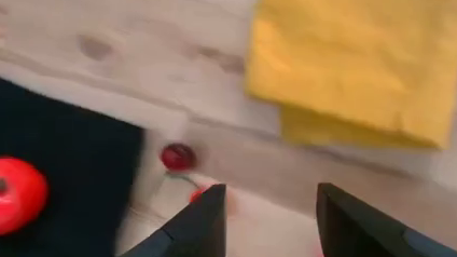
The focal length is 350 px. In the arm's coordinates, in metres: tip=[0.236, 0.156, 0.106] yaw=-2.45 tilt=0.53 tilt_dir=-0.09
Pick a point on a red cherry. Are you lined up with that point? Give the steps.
Red cherry: pixel (177, 157)
Where the gripper would land: (333, 168)
Error right in the picture ≈ -0.101 m
Error up in the picture ≈ 0.007 m
Picture right, in the arm's axes = (cos(yaw), sin(yaw)) = (cos(-2.45), sin(-2.45)) = (-0.770, -0.638)
Picture up, in the arm's axes = (-sin(yaw), cos(yaw)) = (0.638, -0.770)
Move = error right × picture right + error up × picture up = -0.101 × (-0.770, -0.638) + 0.007 × (0.638, -0.770) = (0.082, 0.059) m
New position = tip + move = (0.236, 0.156) + (0.082, 0.059) = (0.318, 0.215) m
Distance to move = √(0.082² + 0.059²) = 0.101 m
Lined up (within 0.02 m)? 0.101 ≥ 0.02, so no
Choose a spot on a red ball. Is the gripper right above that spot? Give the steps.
Red ball: pixel (0, 187)
Where the gripper would land: (333, 168)
Error right in the picture ≈ -0.229 m
Error up in the picture ≈ -0.016 m
Picture right, in the arm's axes = (cos(yaw), sin(yaw)) = (cos(-2.45), sin(-2.45)) = (-0.770, -0.638)
Picture up, in the arm's axes = (-sin(yaw), cos(yaw)) = (0.638, -0.770)
Move = error right × picture right + error up × picture up = -0.229 × (-0.770, -0.638) + (-0.016) × (0.638, -0.770) = (0.166, 0.158) m
New position = tip + move = (0.236, 0.156) + (0.166, 0.158) = (0.402, 0.314) m
Distance to move = √(0.166² + 0.158²) = 0.229 m
Lined up (within 0.02 m)? 0.229 ≥ 0.02, so no
